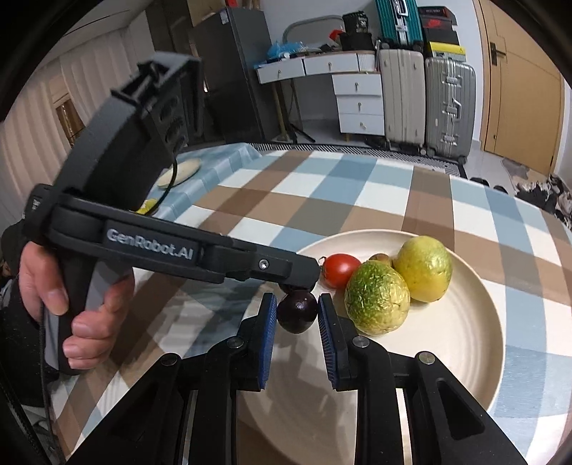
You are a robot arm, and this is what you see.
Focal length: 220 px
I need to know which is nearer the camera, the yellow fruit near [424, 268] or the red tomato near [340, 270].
yellow fruit

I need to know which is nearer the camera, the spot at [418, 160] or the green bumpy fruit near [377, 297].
green bumpy fruit near [377, 297]

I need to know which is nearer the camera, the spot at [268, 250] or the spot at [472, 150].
spot at [268, 250]

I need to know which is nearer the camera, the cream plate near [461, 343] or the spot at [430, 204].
cream plate near [461, 343]

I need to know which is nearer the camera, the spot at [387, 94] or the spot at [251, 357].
spot at [251, 357]

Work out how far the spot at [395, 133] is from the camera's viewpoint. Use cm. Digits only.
129

